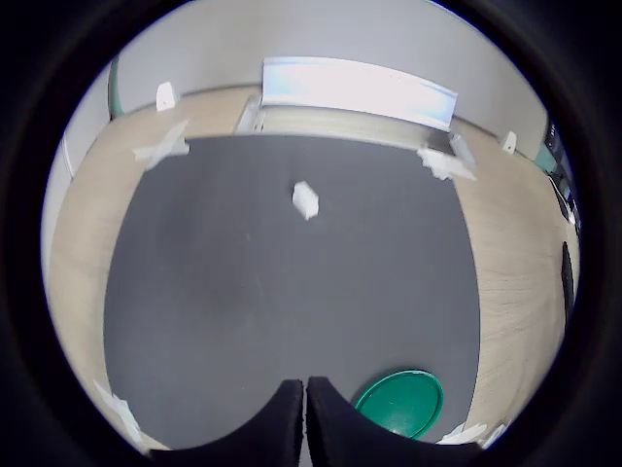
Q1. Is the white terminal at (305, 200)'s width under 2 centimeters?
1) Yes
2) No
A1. 2

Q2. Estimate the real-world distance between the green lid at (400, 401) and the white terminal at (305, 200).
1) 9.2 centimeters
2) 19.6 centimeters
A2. 2

